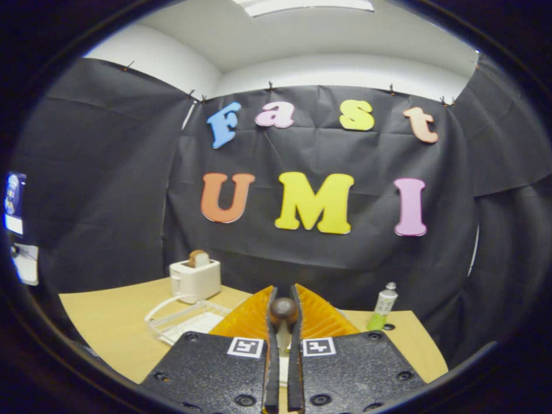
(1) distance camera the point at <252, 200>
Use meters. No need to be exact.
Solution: The depth is 0.93m.
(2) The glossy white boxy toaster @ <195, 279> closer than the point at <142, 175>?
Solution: Yes.
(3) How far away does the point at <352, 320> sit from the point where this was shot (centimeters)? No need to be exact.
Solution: Its depth is about 53cm.
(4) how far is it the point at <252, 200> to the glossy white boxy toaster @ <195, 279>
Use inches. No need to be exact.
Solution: I'd say 20in.
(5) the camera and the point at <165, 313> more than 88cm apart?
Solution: No.
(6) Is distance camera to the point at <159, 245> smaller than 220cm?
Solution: Yes.
